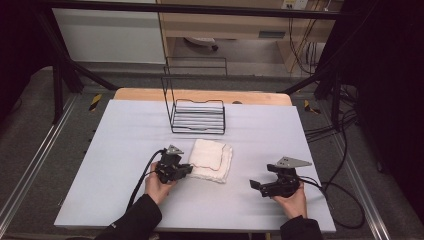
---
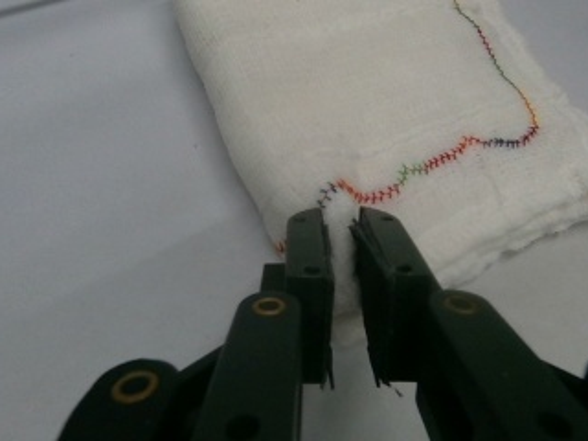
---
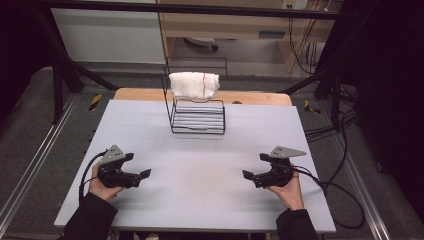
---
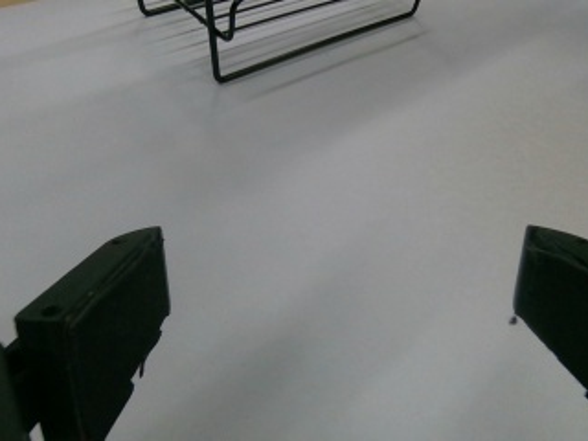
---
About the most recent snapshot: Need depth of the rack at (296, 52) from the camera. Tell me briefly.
28.7 centimeters, roughly.
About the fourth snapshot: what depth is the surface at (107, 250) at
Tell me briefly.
I'd estimate 7.8 centimeters.
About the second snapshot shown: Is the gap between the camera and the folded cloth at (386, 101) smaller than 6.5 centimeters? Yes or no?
No.
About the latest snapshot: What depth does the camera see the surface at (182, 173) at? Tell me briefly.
Estimated at 20.7 centimeters.
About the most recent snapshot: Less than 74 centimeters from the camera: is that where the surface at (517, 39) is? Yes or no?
Yes.
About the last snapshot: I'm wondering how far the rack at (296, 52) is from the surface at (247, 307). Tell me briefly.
Straight line: 20.1 centimeters.
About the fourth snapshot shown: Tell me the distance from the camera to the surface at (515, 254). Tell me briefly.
It's roughly 18.9 centimeters from the lens.
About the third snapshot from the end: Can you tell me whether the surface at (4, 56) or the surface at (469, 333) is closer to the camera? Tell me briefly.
Closer: the surface at (469, 333)
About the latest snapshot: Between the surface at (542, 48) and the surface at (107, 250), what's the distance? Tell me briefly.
I get 37.3 centimeters.
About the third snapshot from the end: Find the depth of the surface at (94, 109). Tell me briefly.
The depth is 12.7 centimeters.
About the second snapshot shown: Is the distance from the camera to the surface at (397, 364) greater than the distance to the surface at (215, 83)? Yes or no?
No.
